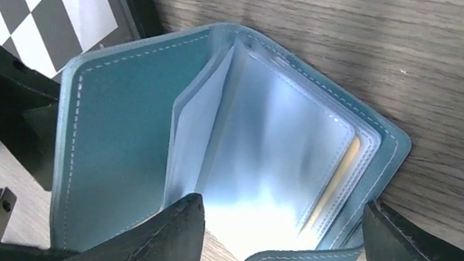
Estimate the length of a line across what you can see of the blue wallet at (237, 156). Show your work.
Physical size ~ 10.9 cm
Endpoints: (59, 116), (381, 189)
Size in pixels = sqrt((381 - 59)**2 + (189 - 116)**2) = 330 px
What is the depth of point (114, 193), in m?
0.146
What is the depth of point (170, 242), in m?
0.105
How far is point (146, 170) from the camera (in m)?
0.154
